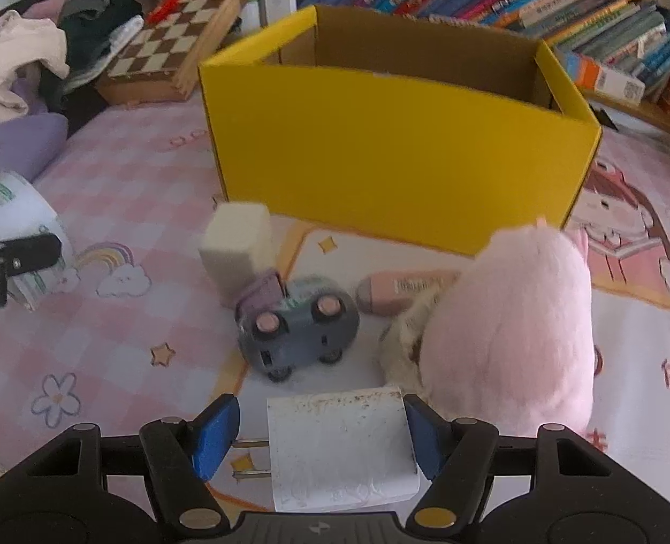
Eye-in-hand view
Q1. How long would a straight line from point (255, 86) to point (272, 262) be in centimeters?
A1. 10.8 cm

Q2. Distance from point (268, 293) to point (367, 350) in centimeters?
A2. 6.3 cm

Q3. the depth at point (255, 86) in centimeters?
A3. 21.9 cm

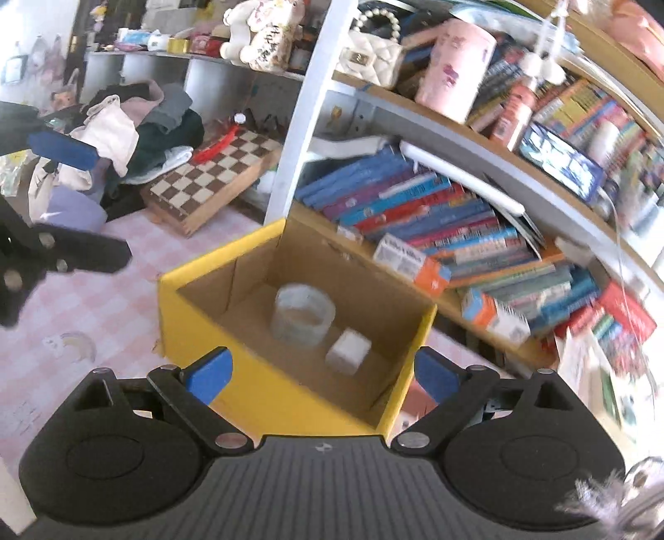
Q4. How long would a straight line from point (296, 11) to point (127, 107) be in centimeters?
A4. 39.7 cm

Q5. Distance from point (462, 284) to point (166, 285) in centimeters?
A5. 50.5 cm

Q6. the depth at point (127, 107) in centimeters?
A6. 48.7 cm

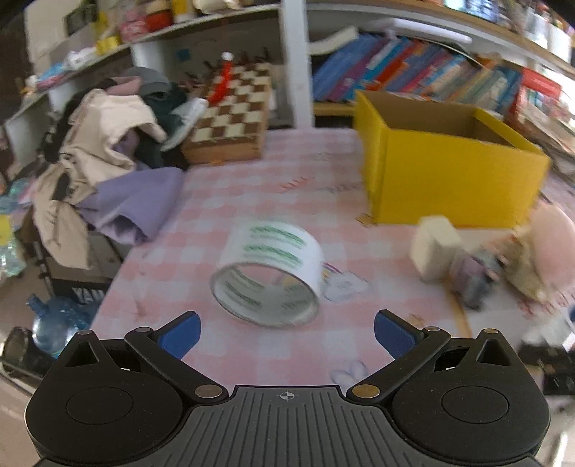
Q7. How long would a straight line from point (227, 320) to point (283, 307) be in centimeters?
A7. 5.1 cm

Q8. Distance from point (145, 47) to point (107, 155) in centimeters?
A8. 45.5 cm

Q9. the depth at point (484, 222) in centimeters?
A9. 28.3 cm

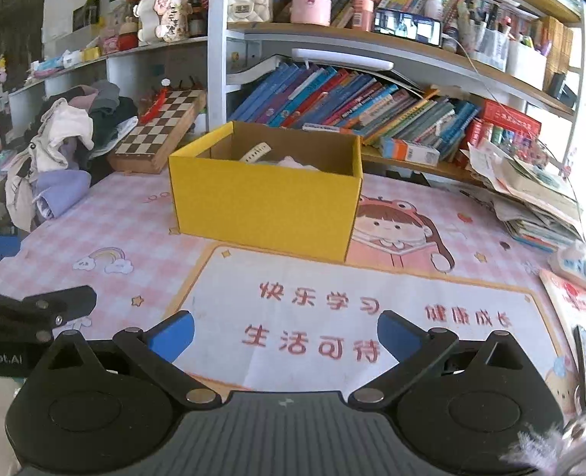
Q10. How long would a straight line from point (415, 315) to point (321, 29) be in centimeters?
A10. 57.3 cm

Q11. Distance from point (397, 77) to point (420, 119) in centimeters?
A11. 12.2 cm

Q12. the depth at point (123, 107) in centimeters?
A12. 62.3 cm

